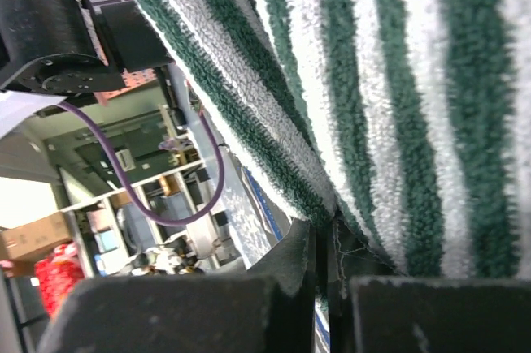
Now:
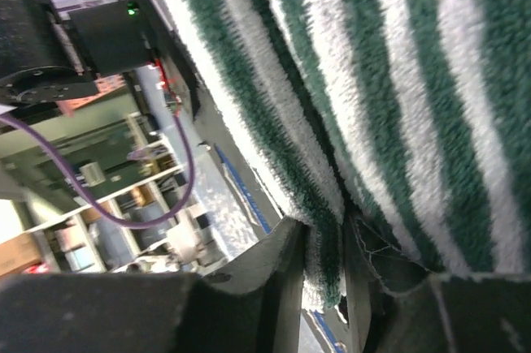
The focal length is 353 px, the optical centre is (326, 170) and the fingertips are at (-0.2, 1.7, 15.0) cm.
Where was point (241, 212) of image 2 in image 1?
[255, 217]
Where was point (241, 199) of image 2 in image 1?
[256, 204]
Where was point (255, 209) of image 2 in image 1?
[269, 217]
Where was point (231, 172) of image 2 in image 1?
[248, 177]
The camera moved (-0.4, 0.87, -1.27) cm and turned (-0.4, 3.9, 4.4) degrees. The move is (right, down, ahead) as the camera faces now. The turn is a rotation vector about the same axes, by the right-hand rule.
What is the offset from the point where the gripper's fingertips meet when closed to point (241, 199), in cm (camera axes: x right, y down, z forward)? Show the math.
Same point in image 1: (256, 204)
Lens distortion: small
Without the rotation = (256, 204) rotated by (0.4, -3.9, -4.4) degrees = (234, 208)
Disparity in y = 208 − 199 = 9 px, too small to triangulate
Depth ≈ 34.9 cm
Right of the camera = (x − centre x) × depth ÷ focal length = (241 − 326) × 34.9 ÷ 353 = -8.4 cm
Down from the camera = (y − centre y) × depth ÷ focal length = (199 − 170) × 34.9 ÷ 353 = 2.9 cm
Offset = (right, down, depth) − fingertips = (-8.4, 2.9, 34.9) − (-0.2, 1.7, 15.0) = (-8.2, 1.2, 19.9) cm
Between the fingers? no
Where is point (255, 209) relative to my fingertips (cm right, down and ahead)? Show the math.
Same point in image 1: (269, 217)
Lens distortion: small
Without the rotation = (269, 217) rotated by (0.4, -3.9, -4.4) degrees = (248, 220)
Disparity in y = 220 − 209 = 11 px
Pixels from centre = 220 − 170 = 50 px
Depth = (focal length × move down − pixels from centre × move ahead) ÷ disparity = (353 × 0.87 − 50 × (-1.27)) ÷ 11 = (307.11 − (-63.5)) ÷ 11 = 370.61 ÷ 11 = 33.7 cm
Right of the camera = (x − centre x) × depth ÷ focal length = (255 − 326) × 33.7 ÷ 353 = -6.8 cm
Down from the camera = (y − centre y) × depth ÷ focal length = (209 − 170) × 33.7 ÷ 353 = 3.7 cm
Offset = (right, down, depth) − fingertips = (-6.8, 3.7, 33.7) − (-0.2, 1.7, 15.0) = (-6.6, 2.0, 18.7) cm
Between the fingers? no
